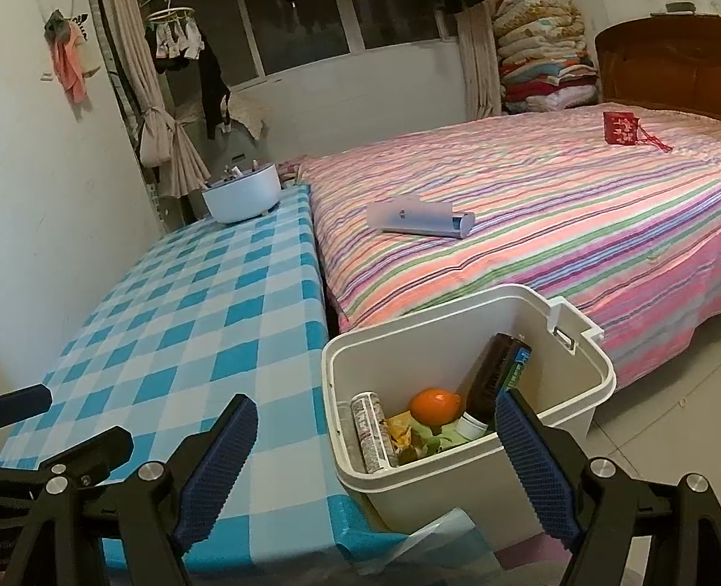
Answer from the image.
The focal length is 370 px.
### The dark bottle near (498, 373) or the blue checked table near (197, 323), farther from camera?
The blue checked table.

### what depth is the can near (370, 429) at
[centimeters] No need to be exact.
32 cm.

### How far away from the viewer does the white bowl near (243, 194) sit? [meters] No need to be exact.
0.88 m.

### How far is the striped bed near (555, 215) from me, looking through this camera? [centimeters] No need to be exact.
47 cm.

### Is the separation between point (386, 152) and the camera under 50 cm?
No.

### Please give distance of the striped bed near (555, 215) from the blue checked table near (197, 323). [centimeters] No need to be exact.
54 cm.

